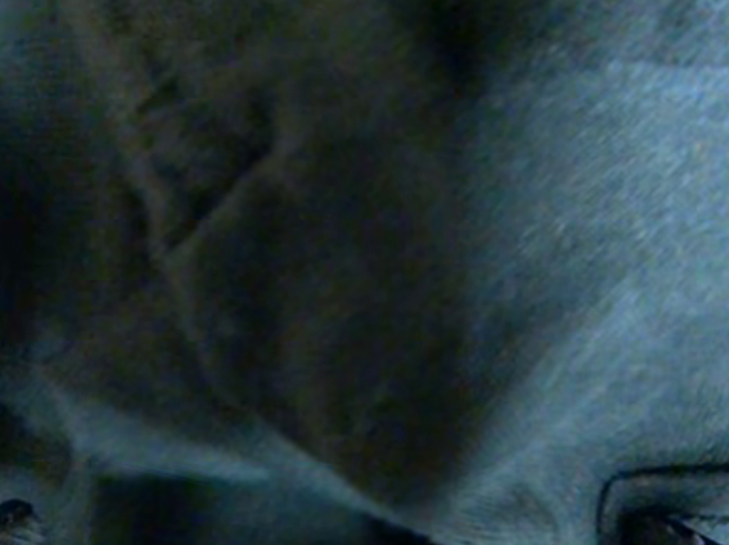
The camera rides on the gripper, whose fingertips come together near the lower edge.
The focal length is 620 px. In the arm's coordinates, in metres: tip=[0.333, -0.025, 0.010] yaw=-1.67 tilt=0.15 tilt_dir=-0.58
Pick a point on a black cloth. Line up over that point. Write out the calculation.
Black cloth: pixel (461, 248)
Spot straight below the gripper: (326, 508)
Gap right in the picture ≈ 0.018 m
Gap up in the picture ≈ 0.046 m
Picture right, in the arm's axes = (cos(yaw), sin(yaw)) = (cos(-1.67), sin(-1.67)) = (-0.099, -0.995)
Picture up, in the arm's axes = (-sin(yaw), cos(yaw)) = (0.995, -0.099)
Move = gap right × picture right + gap up × picture up = 0.018 × (-0.099, -0.995) + 0.046 × (0.995, -0.099) = (0.044, -0.022) m
New position = tip + move = (0.333, -0.025) + (0.044, -0.022) = (0.377, -0.047) m
Length of the move = √(0.044² + (-0.022)²) = 0.049 m
Lined up already (within 0.02 m)? 0.049 ≥ 0.02, so no
